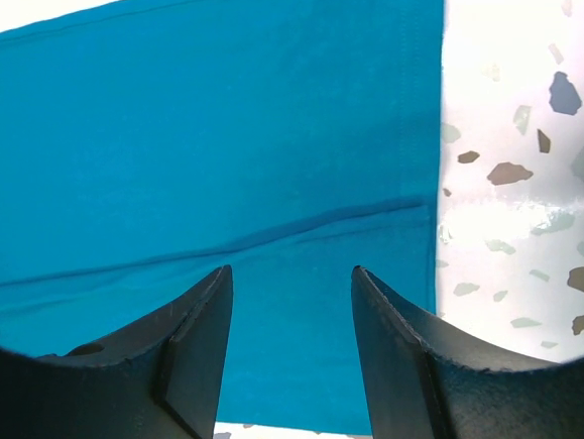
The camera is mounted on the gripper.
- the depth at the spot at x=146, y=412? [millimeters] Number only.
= 64
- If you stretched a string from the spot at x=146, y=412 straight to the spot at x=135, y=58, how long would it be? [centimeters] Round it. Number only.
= 23
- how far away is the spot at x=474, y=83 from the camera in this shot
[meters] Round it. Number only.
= 0.20
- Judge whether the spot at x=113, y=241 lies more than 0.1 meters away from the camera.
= yes
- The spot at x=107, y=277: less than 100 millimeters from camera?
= no
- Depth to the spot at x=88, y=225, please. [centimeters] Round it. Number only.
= 29
